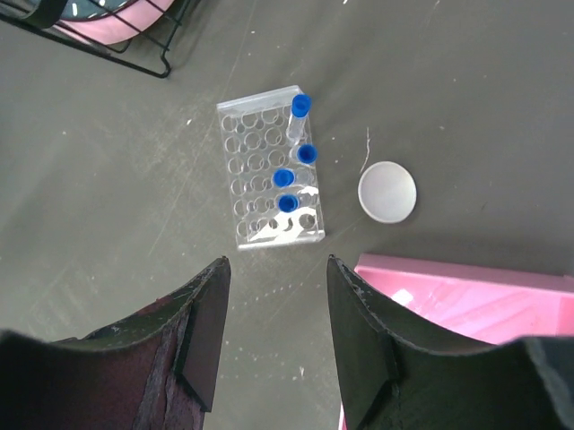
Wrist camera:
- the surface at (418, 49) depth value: 11.7 inches
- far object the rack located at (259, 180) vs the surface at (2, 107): the surface at (2, 107)
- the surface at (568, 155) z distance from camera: 10.8 inches
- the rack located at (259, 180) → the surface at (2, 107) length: 13.8 inches
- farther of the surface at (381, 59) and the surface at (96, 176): the surface at (96, 176)
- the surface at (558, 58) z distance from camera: 10.7 inches
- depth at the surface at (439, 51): 11.5 inches
